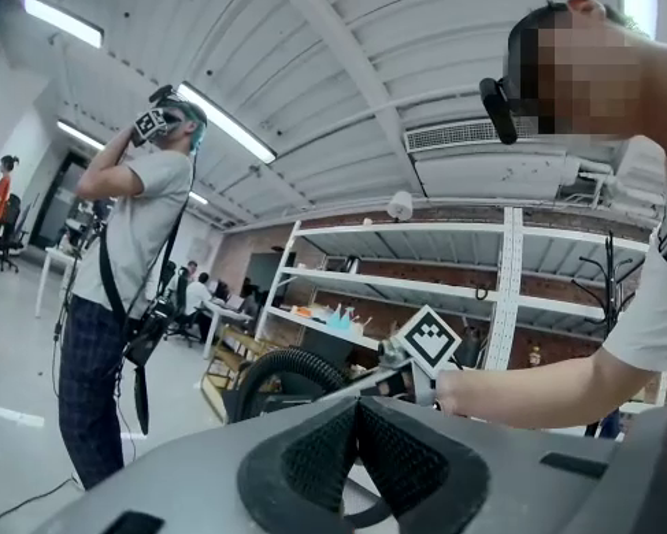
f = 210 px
Next: the point at 265,200 or the point at 397,212, which is closer to the camera? Answer: the point at 397,212
Locate a hose and estimate the distance from the camera (m). Answer: 274,370, 0.27 meters
